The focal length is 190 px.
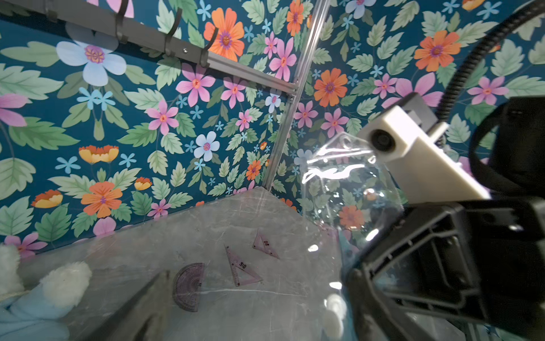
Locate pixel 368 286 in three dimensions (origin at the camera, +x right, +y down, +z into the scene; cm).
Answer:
(4.3, 4.4, 7.8)

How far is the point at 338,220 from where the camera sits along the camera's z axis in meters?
0.125

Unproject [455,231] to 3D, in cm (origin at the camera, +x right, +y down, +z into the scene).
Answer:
(12.1, 3.5, 11.9)

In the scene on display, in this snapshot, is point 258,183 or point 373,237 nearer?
point 373,237

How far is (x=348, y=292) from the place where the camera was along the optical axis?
0.093 metres

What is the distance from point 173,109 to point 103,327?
0.460 meters

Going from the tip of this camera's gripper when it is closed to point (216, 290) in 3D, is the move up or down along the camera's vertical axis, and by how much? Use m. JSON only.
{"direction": "down", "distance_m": 0.182}

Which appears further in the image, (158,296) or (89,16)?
(89,16)

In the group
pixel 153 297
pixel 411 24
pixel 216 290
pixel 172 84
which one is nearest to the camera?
pixel 153 297

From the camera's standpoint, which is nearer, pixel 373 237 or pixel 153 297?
pixel 153 297

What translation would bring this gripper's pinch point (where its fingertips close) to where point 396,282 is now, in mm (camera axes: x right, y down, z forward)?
(89, 19, 32)

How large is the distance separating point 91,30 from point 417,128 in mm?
459

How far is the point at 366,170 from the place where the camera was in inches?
5.41

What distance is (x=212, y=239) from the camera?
51.3 centimetres

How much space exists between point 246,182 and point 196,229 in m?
0.315

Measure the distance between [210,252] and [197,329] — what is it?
163 millimetres

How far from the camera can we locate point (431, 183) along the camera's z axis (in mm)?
142

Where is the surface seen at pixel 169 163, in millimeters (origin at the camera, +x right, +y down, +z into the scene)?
(-248, -20, 502)

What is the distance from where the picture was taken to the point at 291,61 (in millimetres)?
672

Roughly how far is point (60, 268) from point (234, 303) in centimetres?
28.0

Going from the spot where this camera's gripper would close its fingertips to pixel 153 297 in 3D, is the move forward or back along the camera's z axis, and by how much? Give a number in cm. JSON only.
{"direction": "back", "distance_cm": 1.8}

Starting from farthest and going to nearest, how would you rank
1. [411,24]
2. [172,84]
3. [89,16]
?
[411,24]
[172,84]
[89,16]

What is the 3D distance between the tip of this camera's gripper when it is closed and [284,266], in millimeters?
454

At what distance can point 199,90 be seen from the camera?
0.478m

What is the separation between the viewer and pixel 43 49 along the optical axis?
0.277m

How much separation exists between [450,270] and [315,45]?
76.1 cm

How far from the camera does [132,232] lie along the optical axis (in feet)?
1.492
